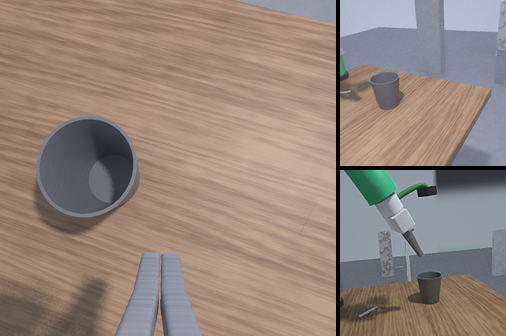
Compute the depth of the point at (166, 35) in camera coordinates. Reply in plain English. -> I'd say 37.3 centimetres.
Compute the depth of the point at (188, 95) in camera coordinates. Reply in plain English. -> I'd say 35.9 centimetres.
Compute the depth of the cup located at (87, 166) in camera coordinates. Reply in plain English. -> I'd say 34.0 centimetres.
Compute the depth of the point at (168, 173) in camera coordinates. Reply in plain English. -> I'd say 34.6 centimetres.
